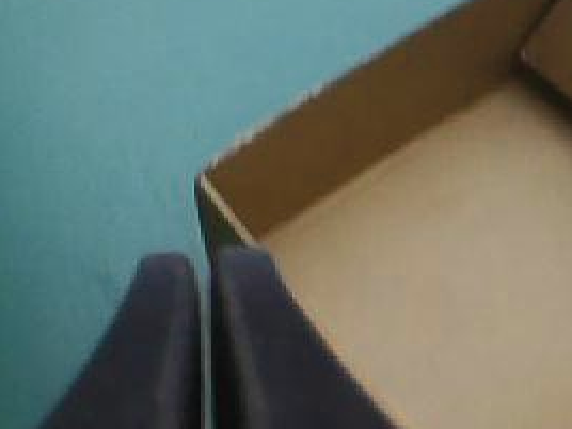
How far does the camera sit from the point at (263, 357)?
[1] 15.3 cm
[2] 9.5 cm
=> 2
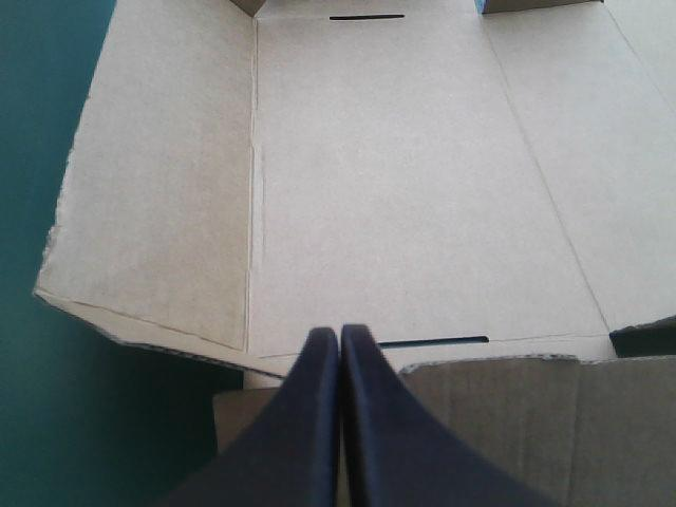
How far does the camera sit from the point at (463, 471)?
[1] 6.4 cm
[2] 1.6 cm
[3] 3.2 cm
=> 1
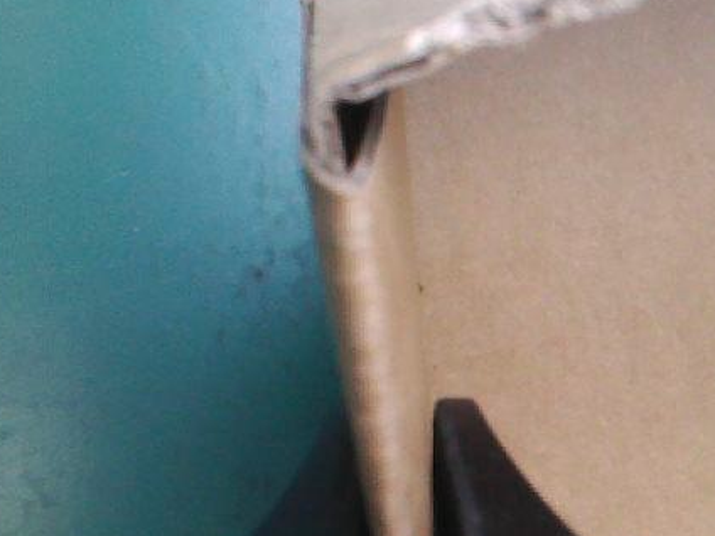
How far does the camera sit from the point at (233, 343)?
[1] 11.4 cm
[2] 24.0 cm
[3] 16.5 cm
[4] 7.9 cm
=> 2
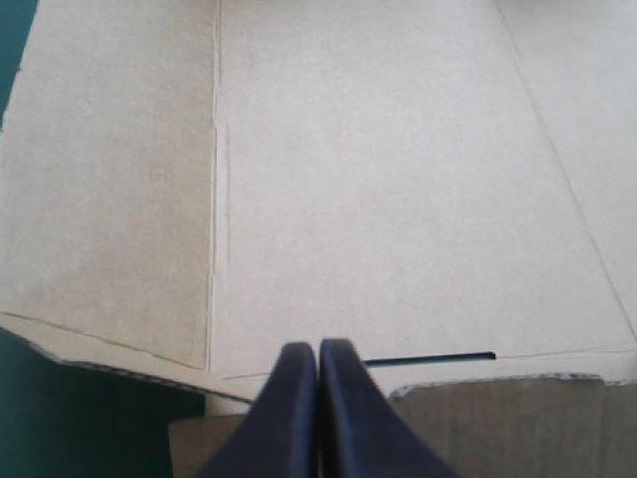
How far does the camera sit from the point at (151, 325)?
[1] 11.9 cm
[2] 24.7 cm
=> 2
